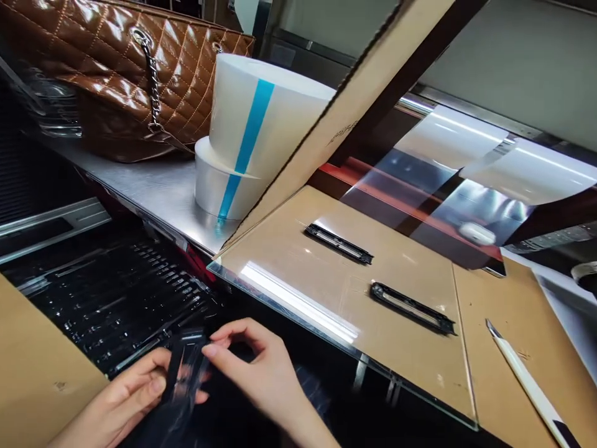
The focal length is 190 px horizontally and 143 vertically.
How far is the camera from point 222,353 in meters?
0.177

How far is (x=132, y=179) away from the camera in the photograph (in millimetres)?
274

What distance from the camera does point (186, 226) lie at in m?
0.271

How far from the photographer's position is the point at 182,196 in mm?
294

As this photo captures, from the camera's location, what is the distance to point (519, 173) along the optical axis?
1.138 feet

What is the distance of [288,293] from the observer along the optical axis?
1016mm

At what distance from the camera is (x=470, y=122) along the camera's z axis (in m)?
0.320

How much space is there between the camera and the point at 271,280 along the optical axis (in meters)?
1.015

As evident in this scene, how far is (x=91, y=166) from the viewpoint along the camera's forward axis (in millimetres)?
258
